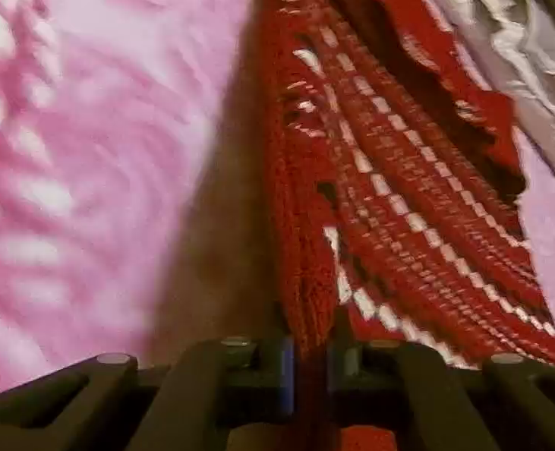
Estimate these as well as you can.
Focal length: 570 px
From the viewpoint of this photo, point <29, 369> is 0.136 meters away.
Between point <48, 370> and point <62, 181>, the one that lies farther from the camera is point <62, 181>.
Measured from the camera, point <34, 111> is 0.167 meters away.
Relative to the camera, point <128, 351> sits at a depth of 0.163 meters.
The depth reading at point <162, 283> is 0.185 meters.
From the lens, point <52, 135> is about 0.170 meters away.
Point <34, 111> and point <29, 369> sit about 0.081 meters from each other.
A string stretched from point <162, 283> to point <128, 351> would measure 0.029 meters.
